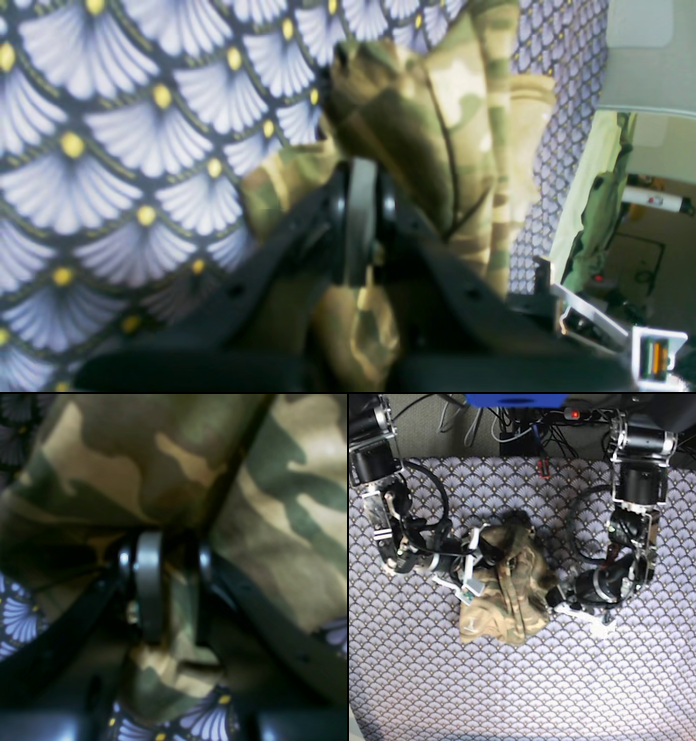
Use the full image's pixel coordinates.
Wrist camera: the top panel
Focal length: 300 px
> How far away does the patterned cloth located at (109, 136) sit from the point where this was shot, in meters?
Close to 0.089 meters.
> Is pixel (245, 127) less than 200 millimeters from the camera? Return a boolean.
True
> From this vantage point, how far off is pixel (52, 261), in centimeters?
About 8.7 centimeters from the camera.
